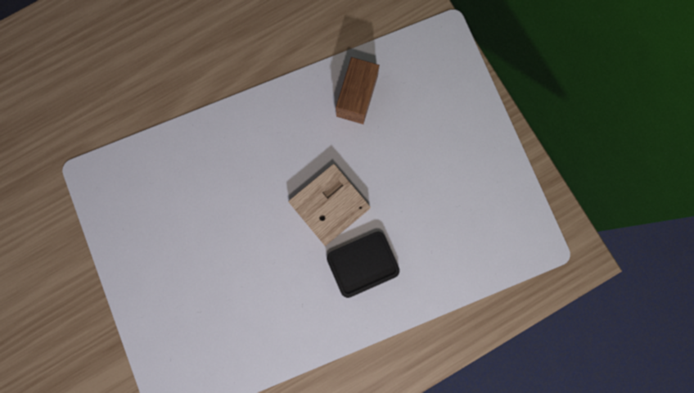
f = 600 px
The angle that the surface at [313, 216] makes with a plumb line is 90°.
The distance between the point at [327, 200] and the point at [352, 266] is 10 centimeters.
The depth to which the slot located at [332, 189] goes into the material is 1 centimeter.
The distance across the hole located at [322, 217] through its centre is 1 centimeter.
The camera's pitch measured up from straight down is 7°.
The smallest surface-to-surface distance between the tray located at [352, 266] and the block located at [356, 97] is 16 centimeters.
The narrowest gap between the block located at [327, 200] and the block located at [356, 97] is 7 centimeters.
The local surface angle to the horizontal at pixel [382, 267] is 0°.
